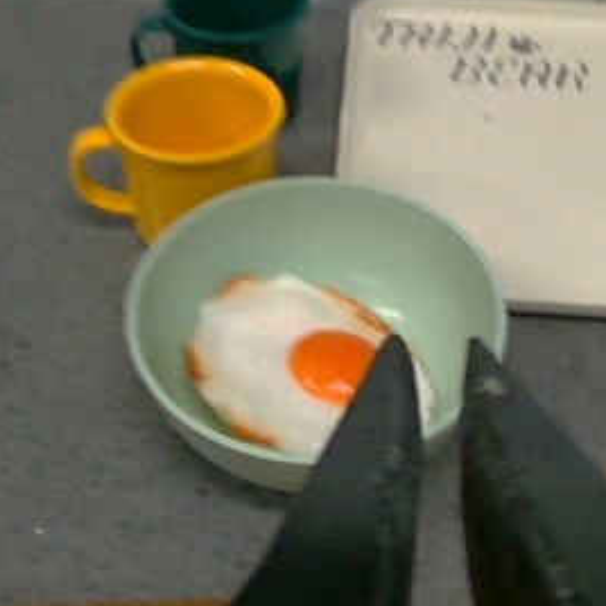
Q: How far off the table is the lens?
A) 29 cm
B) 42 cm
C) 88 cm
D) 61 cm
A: A
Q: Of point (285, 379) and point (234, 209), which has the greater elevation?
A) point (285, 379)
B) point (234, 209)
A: B
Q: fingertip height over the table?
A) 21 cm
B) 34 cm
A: A
